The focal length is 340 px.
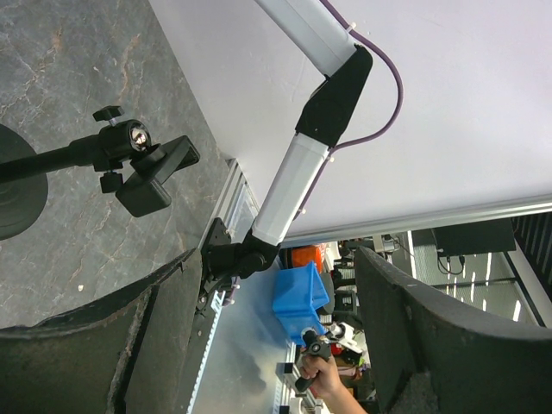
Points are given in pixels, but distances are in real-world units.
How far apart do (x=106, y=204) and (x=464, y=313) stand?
1.457ft

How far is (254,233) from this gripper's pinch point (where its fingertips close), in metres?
0.417

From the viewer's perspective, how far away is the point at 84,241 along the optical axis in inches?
15.35

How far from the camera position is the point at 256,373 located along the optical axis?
29.91 inches

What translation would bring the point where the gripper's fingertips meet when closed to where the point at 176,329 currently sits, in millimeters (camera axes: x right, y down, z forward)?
(-33, 22, -37)

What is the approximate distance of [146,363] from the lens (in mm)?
87

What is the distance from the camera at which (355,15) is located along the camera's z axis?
2.027 ft

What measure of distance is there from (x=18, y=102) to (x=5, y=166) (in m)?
0.104

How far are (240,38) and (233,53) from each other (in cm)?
3.4

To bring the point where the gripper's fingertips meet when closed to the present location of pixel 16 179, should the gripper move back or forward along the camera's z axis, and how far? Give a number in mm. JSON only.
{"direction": "forward", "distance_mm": 134}

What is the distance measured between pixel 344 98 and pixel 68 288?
0.391 meters

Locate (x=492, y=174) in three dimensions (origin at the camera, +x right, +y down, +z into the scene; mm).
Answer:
(505, -80, 802)

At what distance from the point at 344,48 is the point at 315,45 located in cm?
3.7

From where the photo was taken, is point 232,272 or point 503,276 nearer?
point 232,272

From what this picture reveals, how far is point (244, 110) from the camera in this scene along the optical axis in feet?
2.510

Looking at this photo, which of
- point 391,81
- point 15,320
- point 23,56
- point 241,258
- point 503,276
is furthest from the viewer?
point 503,276

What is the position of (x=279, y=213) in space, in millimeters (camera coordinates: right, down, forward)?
(-2, 8, 541)

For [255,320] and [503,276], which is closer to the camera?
[255,320]

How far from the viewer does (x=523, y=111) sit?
2.281 feet

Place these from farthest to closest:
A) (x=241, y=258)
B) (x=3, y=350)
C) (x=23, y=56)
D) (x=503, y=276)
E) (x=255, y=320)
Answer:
1. (x=503, y=276)
2. (x=255, y=320)
3. (x=241, y=258)
4. (x=23, y=56)
5. (x=3, y=350)

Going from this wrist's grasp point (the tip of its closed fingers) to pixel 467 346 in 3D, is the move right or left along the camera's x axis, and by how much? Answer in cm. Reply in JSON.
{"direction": "right", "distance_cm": 3.4}

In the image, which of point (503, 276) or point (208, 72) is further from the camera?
point (503, 276)

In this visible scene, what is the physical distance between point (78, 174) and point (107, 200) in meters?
0.049

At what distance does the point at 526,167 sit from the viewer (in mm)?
779

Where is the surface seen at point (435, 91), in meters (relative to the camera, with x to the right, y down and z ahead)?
(0.317, -0.240, 0.692)

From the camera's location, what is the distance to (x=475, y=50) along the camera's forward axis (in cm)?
63.2

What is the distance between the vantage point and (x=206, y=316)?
23.76 inches
